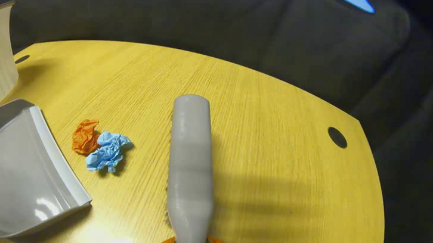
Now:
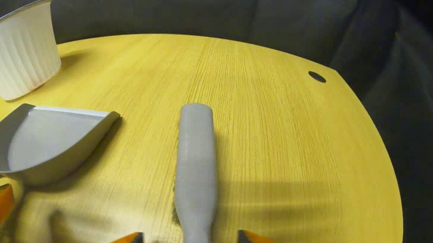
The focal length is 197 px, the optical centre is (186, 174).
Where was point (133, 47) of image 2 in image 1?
[113, 58]
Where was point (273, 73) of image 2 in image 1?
[279, 109]
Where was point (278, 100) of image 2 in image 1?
[279, 153]
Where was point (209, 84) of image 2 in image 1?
hidden
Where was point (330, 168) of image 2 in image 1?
out of view
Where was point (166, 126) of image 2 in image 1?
[116, 194]
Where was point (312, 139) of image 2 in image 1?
[309, 214]
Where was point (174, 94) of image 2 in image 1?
[138, 140]
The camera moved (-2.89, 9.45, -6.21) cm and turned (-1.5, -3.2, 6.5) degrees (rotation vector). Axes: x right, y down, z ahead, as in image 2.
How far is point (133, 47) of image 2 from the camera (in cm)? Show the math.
Match in image 1: (113, 58)
Lens distortion: too large to triangulate
Estimated depth ~ 36.9 cm
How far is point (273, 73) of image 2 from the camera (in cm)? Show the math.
Match in image 1: (279, 109)
Lens distortion: too large to triangulate
Estimated depth ~ 34.3 cm
